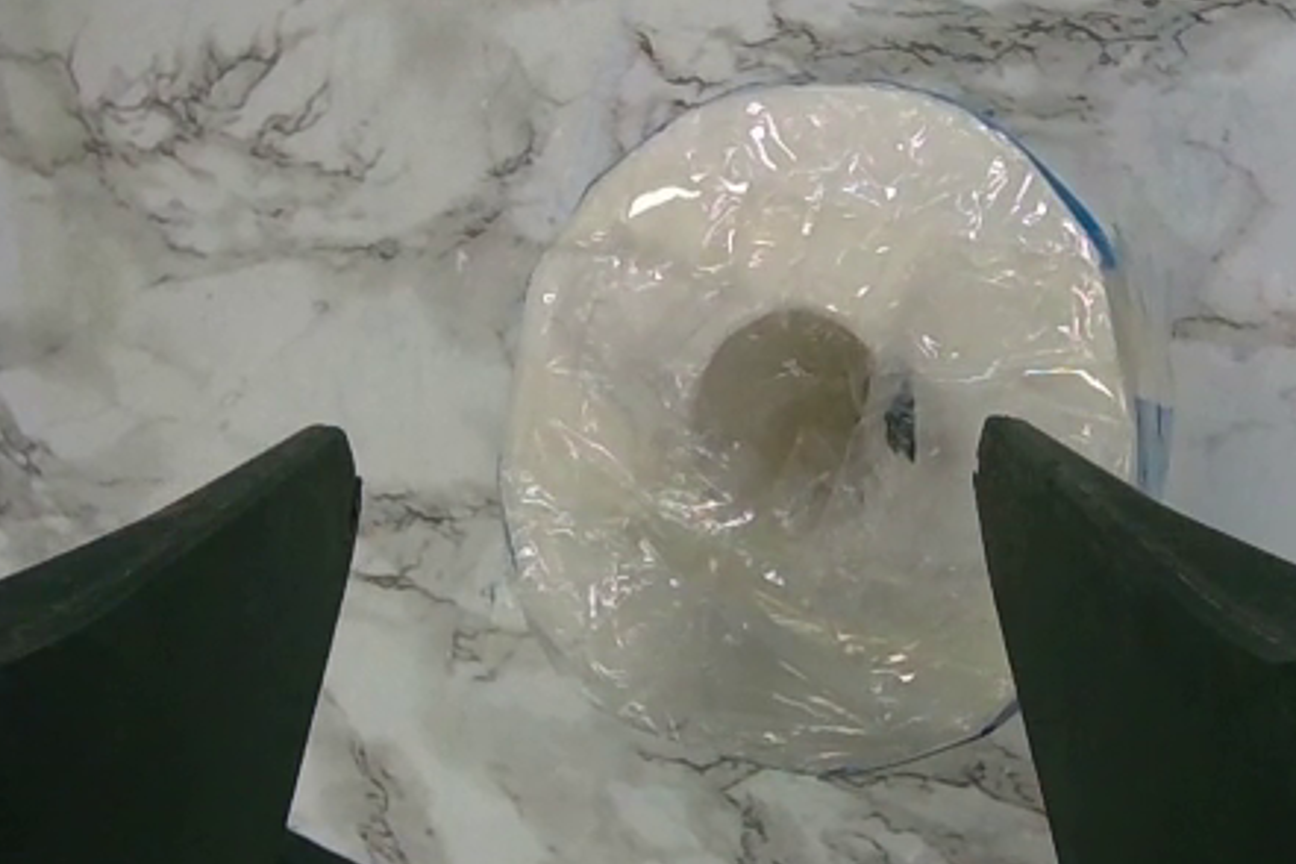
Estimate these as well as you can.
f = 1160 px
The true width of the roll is 4.0in.
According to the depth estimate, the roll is 7.3in from the camera.
